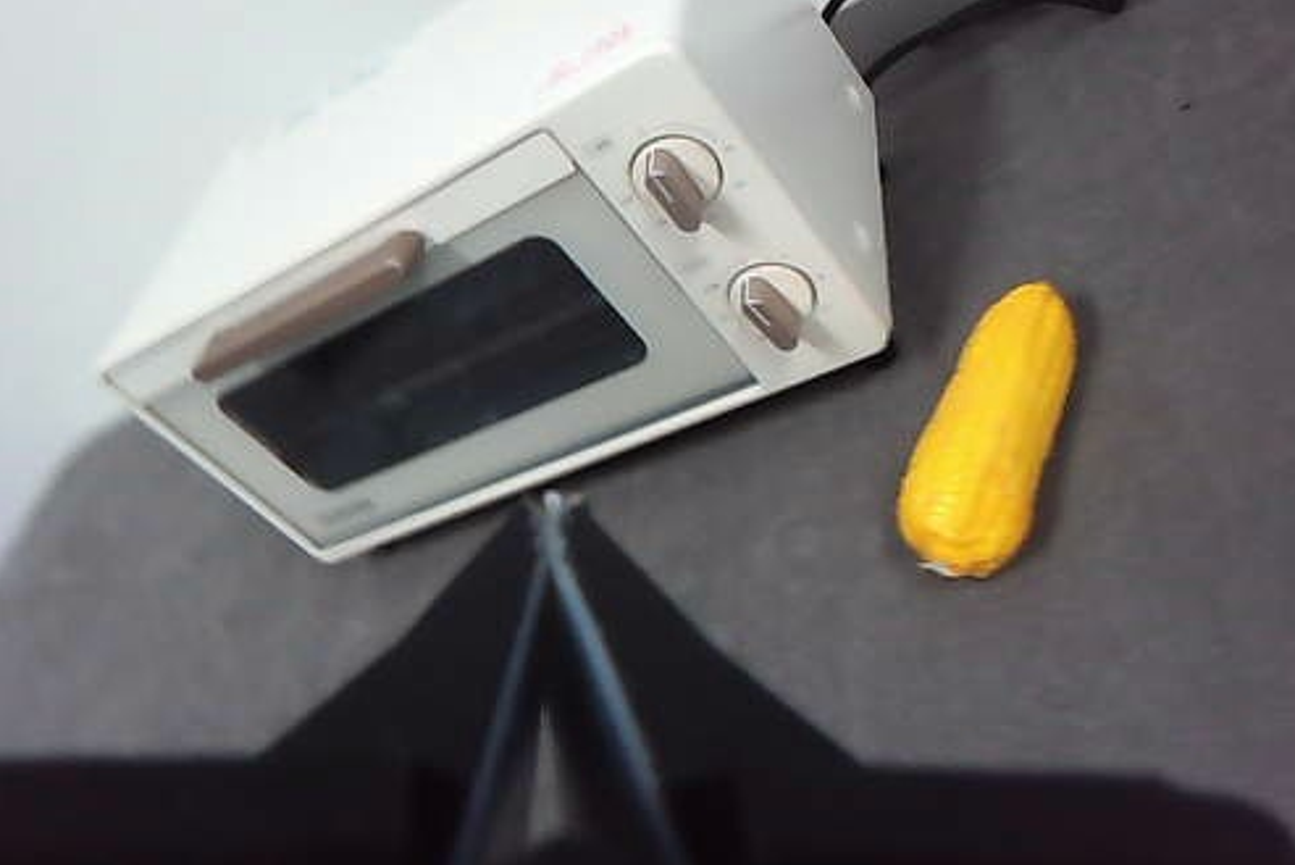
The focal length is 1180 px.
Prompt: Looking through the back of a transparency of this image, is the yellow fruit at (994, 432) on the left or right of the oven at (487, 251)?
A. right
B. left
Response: B. left

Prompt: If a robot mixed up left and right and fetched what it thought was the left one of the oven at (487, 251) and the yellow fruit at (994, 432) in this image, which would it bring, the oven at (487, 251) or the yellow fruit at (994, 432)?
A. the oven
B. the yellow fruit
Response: B. the yellow fruit

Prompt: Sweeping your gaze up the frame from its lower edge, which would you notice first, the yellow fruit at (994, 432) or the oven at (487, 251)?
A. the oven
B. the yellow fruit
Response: B. the yellow fruit

